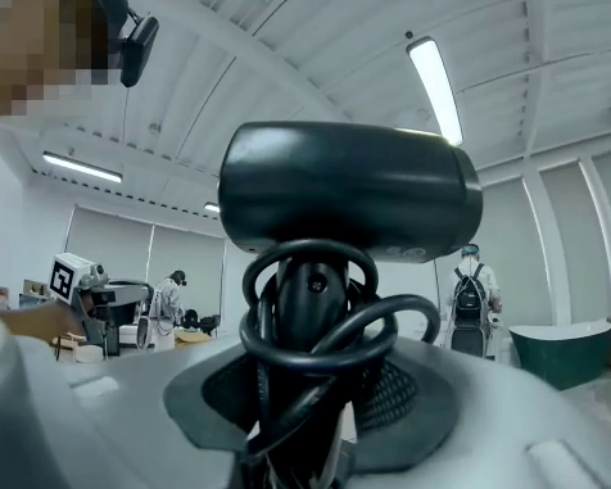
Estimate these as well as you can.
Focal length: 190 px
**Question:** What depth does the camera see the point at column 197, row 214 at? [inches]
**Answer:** Somewhere near 164.4in.

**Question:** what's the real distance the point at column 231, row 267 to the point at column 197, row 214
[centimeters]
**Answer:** Close to 155.0cm.

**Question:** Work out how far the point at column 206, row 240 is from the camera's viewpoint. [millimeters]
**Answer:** Around 4470mm.

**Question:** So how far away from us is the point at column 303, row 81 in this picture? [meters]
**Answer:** Depth: 1.221m.

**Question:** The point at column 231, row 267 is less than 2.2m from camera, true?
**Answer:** no

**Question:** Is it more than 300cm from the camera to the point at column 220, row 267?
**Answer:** yes

